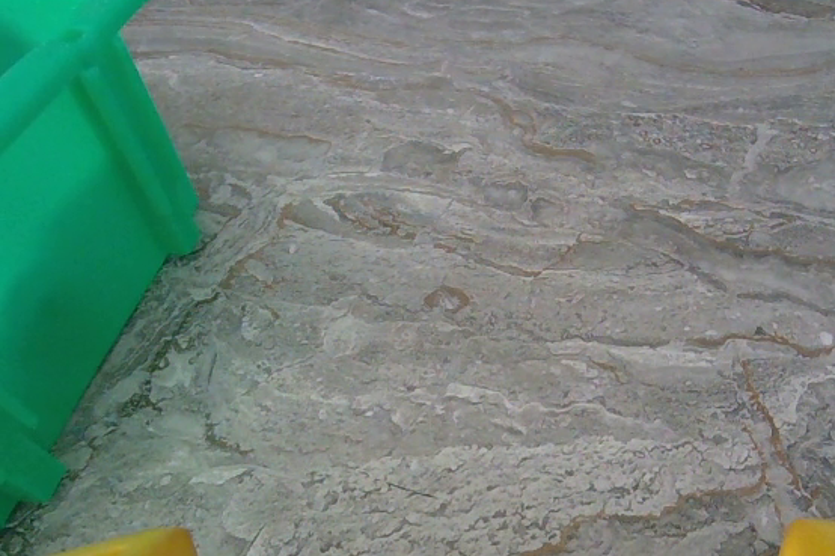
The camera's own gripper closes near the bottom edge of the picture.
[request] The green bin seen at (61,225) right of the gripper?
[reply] Nope
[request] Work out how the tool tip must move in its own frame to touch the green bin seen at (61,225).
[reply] 112 millimeters to the left, 32 millimeters up, 82 millimeters forward
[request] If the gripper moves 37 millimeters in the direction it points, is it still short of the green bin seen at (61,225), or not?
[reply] Yep
